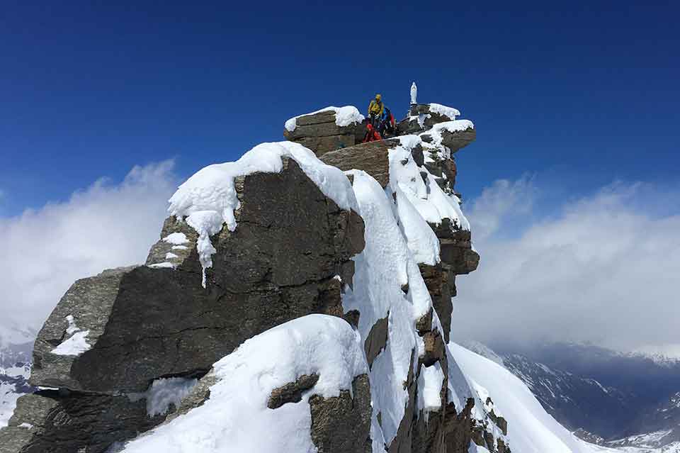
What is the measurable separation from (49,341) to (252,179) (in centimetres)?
566

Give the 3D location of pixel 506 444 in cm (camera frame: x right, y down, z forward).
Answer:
(1473, 1928, 3506)

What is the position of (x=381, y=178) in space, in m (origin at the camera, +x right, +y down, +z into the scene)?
(2.12, -2.46, 20.22)

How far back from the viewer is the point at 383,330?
1472 centimetres

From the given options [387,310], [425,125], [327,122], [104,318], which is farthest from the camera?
[425,125]

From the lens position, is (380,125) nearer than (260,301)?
No

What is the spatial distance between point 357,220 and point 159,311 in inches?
308

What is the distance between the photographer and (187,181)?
33.0 ft

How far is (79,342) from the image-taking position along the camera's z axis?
761 cm

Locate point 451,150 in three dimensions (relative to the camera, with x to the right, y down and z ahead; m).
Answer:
(13.51, -9.18, 47.88)

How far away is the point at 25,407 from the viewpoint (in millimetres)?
7555

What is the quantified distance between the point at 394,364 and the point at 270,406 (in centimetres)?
779

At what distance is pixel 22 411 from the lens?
753 centimetres

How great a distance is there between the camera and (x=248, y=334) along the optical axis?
10477 millimetres

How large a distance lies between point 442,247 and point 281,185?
23.2 meters

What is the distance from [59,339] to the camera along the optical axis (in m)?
7.64

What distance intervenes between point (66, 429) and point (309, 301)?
21.2 feet

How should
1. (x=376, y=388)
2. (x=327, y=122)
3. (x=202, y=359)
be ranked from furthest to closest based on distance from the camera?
(x=327, y=122), (x=376, y=388), (x=202, y=359)

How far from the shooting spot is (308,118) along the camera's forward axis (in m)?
34.5

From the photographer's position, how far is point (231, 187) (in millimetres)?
10297

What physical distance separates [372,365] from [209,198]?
753 centimetres

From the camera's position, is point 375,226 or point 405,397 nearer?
point 405,397

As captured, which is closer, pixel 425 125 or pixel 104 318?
pixel 104 318
